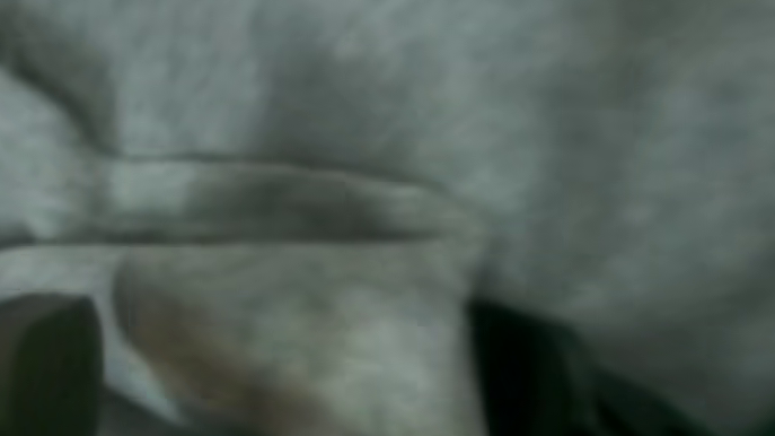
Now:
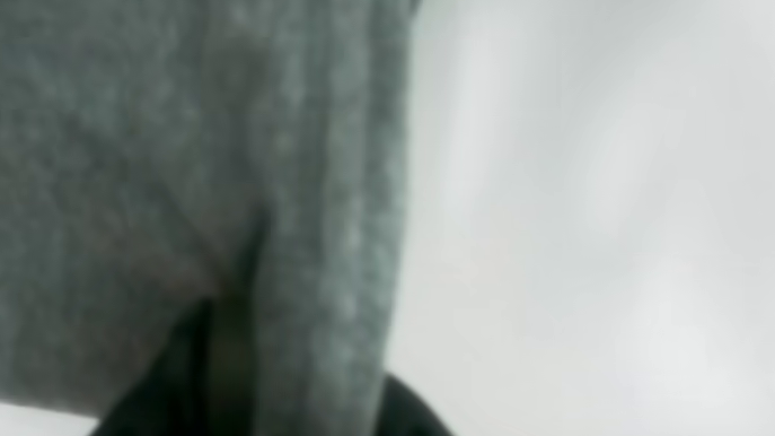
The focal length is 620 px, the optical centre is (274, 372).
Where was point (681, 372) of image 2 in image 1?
out of view
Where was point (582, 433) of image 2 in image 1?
out of view
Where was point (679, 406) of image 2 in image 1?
out of view
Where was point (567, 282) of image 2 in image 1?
out of view
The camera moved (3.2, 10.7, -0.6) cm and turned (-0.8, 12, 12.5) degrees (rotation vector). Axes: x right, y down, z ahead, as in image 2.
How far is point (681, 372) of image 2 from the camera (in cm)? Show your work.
Same point in image 1: out of view, so can't triangulate
Depth ≈ 11.6 cm
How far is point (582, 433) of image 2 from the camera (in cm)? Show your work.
Same point in image 1: out of view, so can't triangulate
Depth ≈ 12.3 cm
